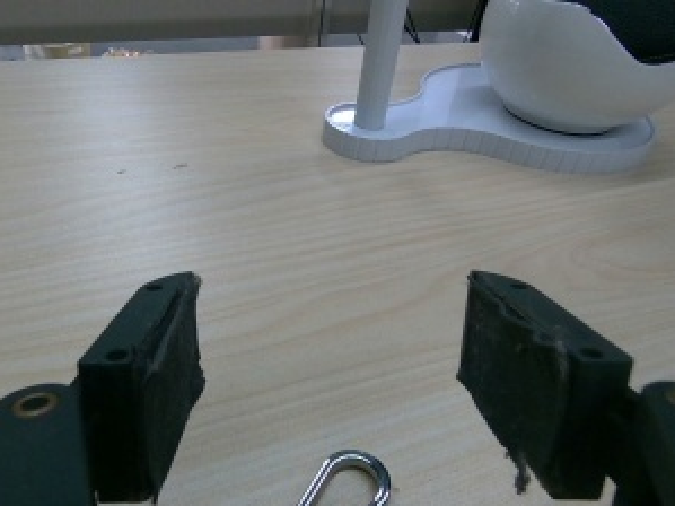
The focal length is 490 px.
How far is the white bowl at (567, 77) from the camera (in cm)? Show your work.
True size ≈ 11.7 cm
Edges: (481, 32), (657, 107)
Size in the image = √((657 − 481)² + (107 − 32)²) = 191 px
Distance = focal length × true size / size in the image = 490 × 11.7 / 191 = 30.0 cm
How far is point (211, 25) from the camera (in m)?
1.519
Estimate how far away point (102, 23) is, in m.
1.410
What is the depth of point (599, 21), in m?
0.267
